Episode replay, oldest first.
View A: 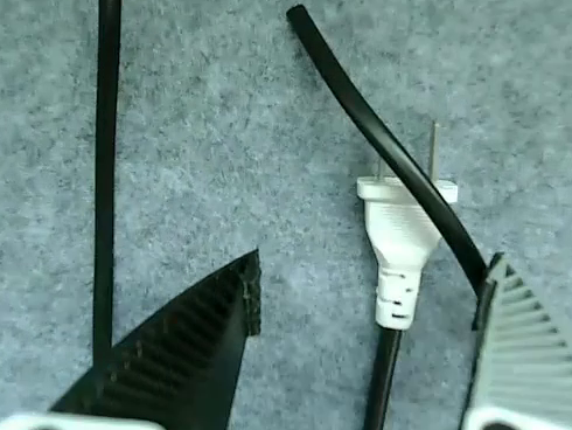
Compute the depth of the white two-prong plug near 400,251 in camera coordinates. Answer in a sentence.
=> The photo places the white two-prong plug near 400,251 at a depth of 13.3cm.
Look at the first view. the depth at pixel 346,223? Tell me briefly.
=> Along the camera's viewing axis, pixel 346,223 is 14.1cm out.
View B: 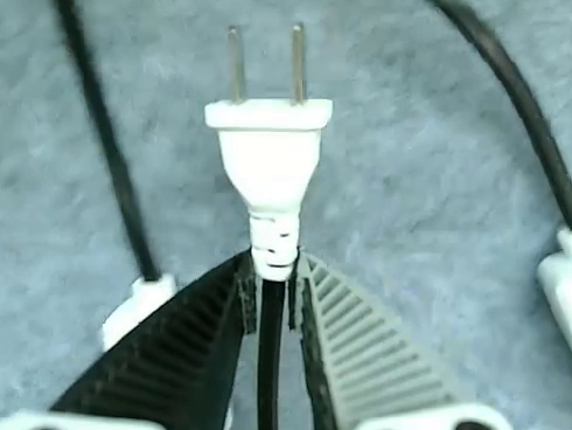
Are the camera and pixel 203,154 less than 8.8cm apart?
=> no
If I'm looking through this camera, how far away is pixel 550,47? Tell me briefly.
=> From the viewpoint of this photo, pixel 550,47 is 12.2cm away.
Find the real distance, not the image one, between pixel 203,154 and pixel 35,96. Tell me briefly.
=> The real-world distance between pixel 203,154 and pixel 35,96 is approximately 4.7cm.
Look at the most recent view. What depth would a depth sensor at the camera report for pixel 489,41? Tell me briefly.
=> From the lens, pixel 489,41 is about 11.7cm away.
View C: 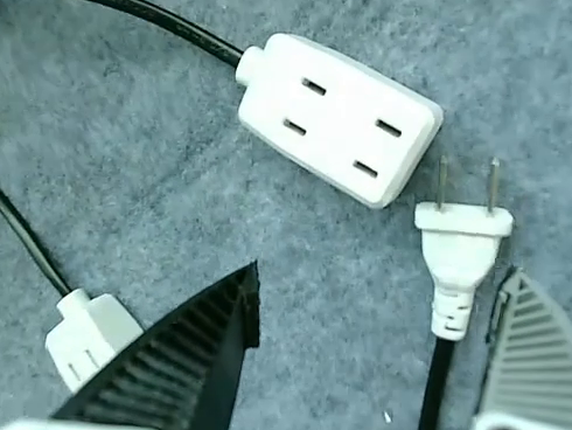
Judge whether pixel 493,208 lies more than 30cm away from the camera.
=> no
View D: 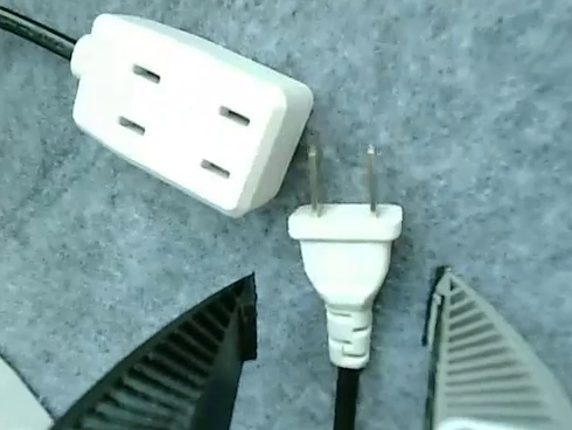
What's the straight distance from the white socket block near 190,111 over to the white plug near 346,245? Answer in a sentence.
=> Between the white socket block near 190,111 and the white plug near 346,245, the distance is 4.4cm.
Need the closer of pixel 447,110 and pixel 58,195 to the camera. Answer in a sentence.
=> The nearer to the camera, of pixel 447,110 and pixel 58,195, is pixel 447,110.
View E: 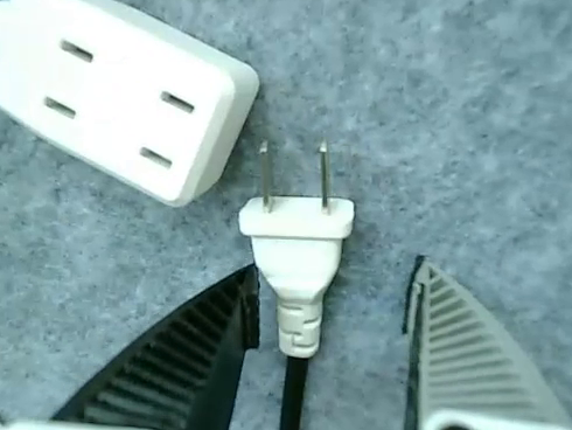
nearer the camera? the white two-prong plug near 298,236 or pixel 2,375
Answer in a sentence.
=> Between pixel 2,375 and the white two-prong plug near 298,236, the nearer to the camera turns out to be the white two-prong plug near 298,236.
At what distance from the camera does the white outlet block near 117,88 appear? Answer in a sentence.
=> The white outlet block near 117,88 has a depth from the camera of 10.1cm.
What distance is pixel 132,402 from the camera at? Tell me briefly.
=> Measured from the camera, pixel 132,402 is 8.6cm away.
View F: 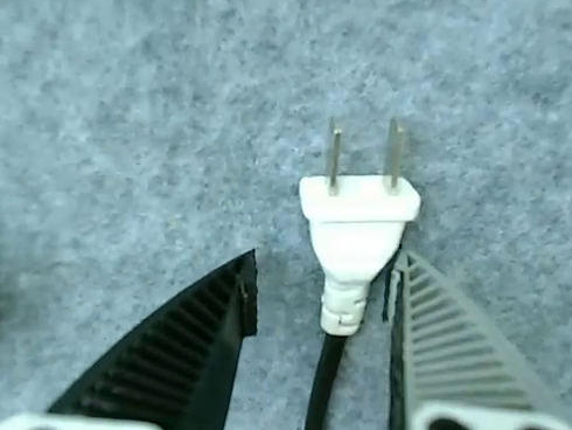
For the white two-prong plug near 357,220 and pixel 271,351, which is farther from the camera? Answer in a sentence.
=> Of the white two-prong plug near 357,220 and pixel 271,351, the one with the larger depth is pixel 271,351.
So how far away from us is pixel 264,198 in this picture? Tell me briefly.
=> In camera coordinates, pixel 264,198 has a depth of 11.8cm.
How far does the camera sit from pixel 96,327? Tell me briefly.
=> Along the camera's viewing axis, pixel 96,327 is 13.3cm out.
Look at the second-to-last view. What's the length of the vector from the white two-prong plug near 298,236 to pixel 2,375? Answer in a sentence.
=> A straight line from the white two-prong plug near 298,236 to pixel 2,375 would be 11.2cm long.
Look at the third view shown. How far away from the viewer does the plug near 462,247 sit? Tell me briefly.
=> The plug near 462,247 appears at a camera distance of 14.3cm.
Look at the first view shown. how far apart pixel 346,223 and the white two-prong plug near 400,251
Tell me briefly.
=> Pixel 346,223 and the white two-prong plug near 400,251 are 1.7cm apart.
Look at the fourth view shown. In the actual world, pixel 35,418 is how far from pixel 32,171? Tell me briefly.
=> Taking depth into account, pixel 35,418 and pixel 32,171 are 8.3cm apart.
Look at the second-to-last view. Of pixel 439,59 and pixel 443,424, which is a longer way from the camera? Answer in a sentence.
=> Ranking pixel 439,59 and pixel 443,424 by depth, the farther comes out as pixel 439,59.
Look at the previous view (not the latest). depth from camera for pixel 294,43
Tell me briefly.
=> Pixel 294,43 is at a depth of 10.9cm.
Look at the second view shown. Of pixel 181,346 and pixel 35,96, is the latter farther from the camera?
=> yes
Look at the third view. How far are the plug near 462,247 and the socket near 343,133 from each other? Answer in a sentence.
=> A string stretched from the plug near 462,247 to the socket near 343,133 would measure 4.5cm.
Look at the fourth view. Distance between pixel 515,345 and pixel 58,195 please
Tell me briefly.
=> Pixel 515,345 and pixel 58,195 are 12.5cm apart.
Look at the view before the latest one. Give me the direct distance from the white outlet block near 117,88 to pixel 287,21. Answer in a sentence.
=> A straight line from the white outlet block near 117,88 to pixel 287,21 would be 3.7cm long.
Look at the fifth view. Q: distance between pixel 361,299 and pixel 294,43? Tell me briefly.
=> A string stretched from pixel 361,299 to pixel 294,43 would measure 6.2cm.
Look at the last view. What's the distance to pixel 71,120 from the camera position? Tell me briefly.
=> The estimated depth of pixel 71,120 from the camera is 10.7cm.
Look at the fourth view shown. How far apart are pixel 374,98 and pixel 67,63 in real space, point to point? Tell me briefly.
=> The 3D distance between pixel 374,98 and pixel 67,63 comes to 8.2cm.
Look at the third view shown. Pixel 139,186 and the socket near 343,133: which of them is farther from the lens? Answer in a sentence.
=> For pixel 139,186 versus the socket near 343,133, the deeper object is pixel 139,186.
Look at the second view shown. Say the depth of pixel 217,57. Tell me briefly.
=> The camera is separated from pixel 217,57 by 13.1cm.
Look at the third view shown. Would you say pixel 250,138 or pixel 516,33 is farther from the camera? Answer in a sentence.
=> Depth comparison of pixel 250,138 and pixel 516,33: the farther is pixel 250,138.
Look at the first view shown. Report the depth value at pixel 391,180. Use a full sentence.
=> The distance between the camera and pixel 391,180 comes out to 13.5cm.
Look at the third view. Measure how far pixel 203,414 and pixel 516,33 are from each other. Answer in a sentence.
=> The vector from pixel 203,414 to pixel 516,33 has a length of 11.4cm.
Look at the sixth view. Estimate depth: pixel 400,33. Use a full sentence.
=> The distance between the camera and pixel 400,33 comes out to 10.2cm.
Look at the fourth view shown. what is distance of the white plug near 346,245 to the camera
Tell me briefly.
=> The white plug near 346,245 is at a depth of 11.7cm.
